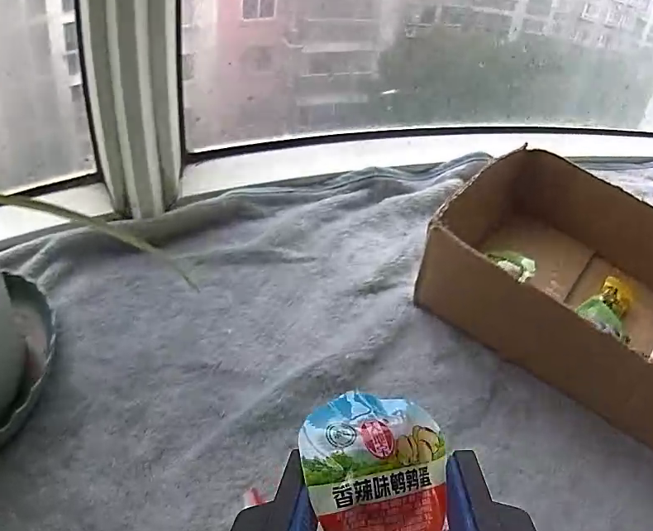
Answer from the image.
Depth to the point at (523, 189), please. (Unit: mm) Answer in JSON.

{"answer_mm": 398}

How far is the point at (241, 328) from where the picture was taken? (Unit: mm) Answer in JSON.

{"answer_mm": 297}

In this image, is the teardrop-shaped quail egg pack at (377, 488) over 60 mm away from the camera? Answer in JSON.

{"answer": true}

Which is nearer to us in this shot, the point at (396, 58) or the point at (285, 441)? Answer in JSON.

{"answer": "point at (285, 441)"}

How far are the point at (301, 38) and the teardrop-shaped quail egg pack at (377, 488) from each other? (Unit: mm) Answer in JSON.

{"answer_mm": 350}

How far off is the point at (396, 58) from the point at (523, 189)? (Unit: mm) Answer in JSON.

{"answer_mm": 155}

